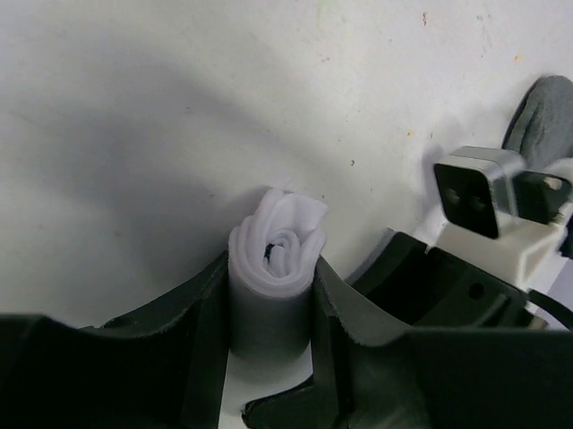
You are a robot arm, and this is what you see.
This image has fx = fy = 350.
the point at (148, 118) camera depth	110mm
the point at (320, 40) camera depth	135mm
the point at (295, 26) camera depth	126mm
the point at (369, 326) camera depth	74mm
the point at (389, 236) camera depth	222mm
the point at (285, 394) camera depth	149mm
